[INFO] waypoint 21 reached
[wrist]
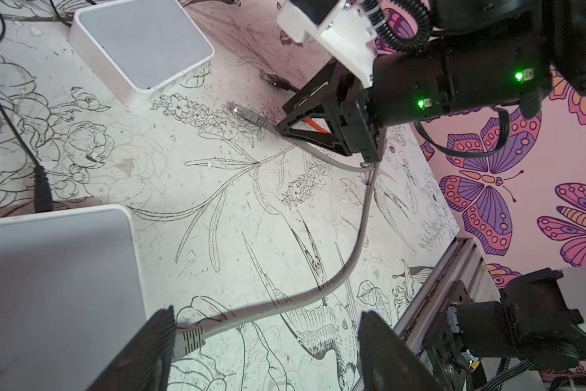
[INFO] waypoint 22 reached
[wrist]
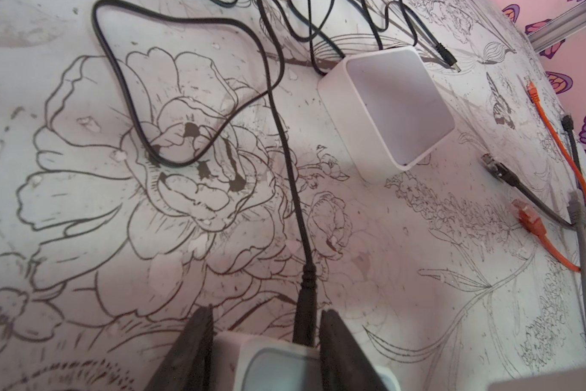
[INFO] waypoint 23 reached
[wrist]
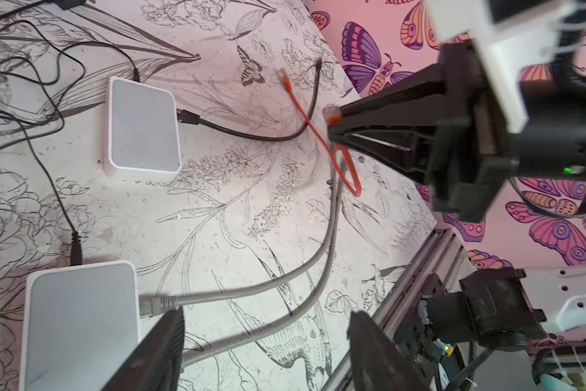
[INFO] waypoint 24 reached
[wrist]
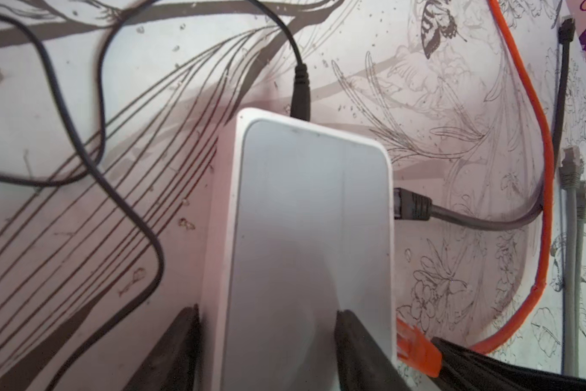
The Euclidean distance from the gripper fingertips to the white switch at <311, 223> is 3.6 cm.
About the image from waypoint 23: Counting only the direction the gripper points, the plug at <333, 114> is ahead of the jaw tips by 15.0 cm.
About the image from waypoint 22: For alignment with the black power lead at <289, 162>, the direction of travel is right.
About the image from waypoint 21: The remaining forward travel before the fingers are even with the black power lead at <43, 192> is 7.1 cm.
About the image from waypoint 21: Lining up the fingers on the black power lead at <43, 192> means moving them 11.7 cm left and 0.5 cm up.
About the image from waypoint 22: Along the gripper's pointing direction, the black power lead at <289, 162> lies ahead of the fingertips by 6.8 cm.
